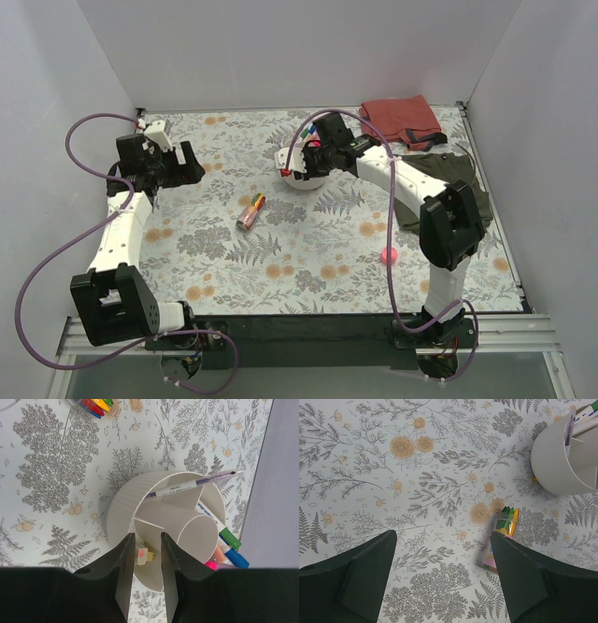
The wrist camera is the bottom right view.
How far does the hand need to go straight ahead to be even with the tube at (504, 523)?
10.8 cm
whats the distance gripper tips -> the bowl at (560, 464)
26.0 cm
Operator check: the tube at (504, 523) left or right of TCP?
Right
